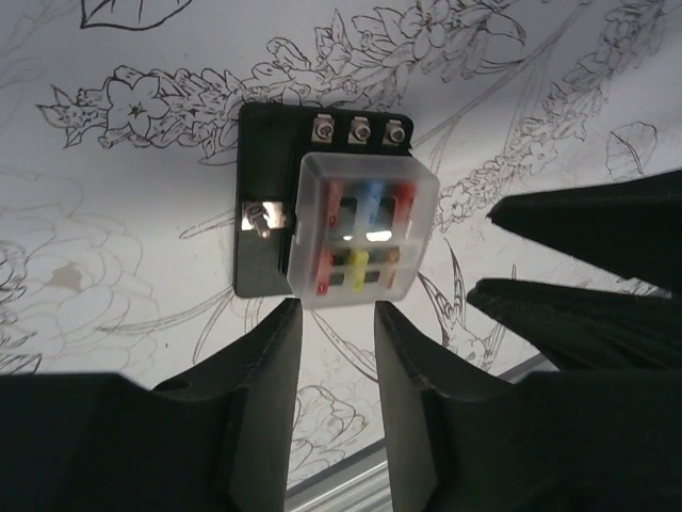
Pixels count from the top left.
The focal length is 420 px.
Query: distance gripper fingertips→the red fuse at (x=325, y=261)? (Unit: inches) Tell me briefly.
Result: Estimated at 0.8 inches.
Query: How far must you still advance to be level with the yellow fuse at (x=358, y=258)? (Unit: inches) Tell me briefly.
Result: 1.0 inches or so.
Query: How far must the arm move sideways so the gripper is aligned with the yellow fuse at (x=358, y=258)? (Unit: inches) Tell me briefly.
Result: Probably 0.5 inches to the right.
